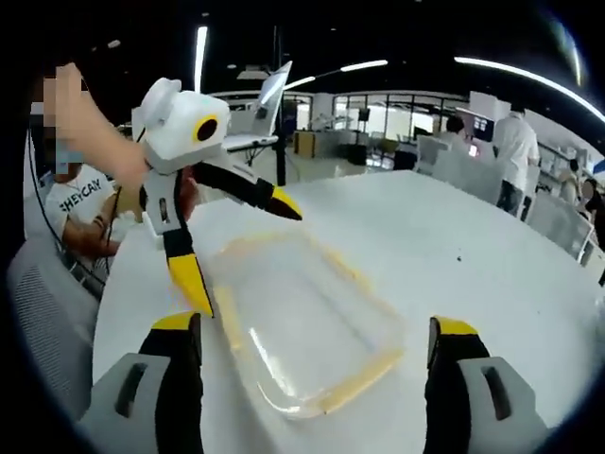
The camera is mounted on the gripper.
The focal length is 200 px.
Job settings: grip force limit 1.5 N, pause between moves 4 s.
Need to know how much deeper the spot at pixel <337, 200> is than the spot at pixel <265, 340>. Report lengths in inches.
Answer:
13.2 in.
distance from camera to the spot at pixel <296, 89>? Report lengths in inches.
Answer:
189.0 in.
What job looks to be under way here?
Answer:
Someone seems to be using hand-held grippers to handle a clear item on a white table.
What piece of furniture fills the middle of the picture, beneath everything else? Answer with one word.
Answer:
Table
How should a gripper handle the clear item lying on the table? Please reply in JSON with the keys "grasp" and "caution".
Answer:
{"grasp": "close gently on one edge", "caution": "avoid squeezing hard, as it may bend or slip"}
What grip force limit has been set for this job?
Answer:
The grip force limit is set to 1.5 N.
